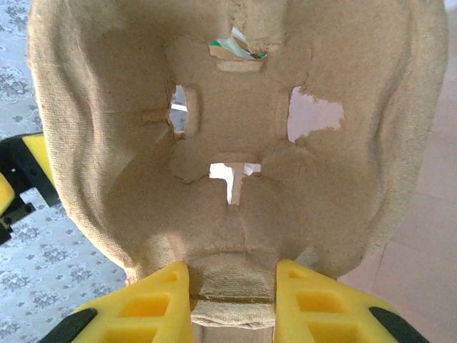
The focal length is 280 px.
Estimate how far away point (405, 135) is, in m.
0.08
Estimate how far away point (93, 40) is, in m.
0.07
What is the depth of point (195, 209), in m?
0.10
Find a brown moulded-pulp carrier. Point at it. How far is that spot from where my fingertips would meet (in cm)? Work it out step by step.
Where the fingertips would meet: pixel (232, 277), depth ≈ 9.3 cm
Brown moulded-pulp carrier: pixel (228, 107), depth ≈ 10.4 cm
Forward = object depth - fingertip depth = 10.4 - 9.3 = 1.1 cm
Right of the fingertips ≈ -0.1 cm
Down from the fingertips ≈ -5.9 cm
Total distance = √(forward² + right² + down²) = √(1.1² + (-0.1)² + (-5.9)²) = 6.0 cm
